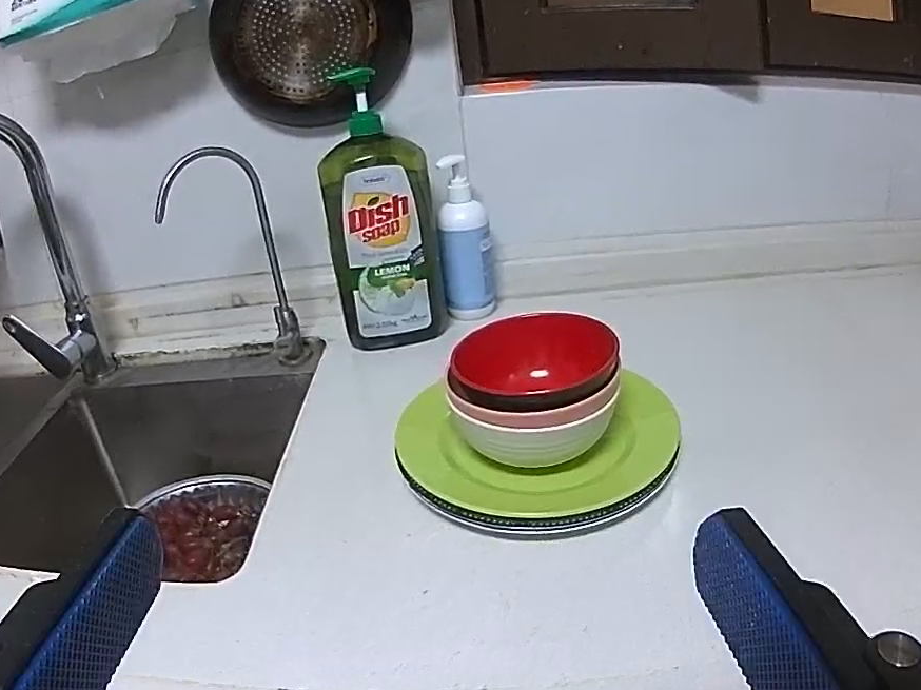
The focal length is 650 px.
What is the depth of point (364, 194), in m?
0.628
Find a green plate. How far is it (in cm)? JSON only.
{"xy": [643, 437], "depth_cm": 47.1}
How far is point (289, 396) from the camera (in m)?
0.726
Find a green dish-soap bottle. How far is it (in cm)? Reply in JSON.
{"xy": [373, 180], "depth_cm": 62.4}
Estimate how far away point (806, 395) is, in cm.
51.3
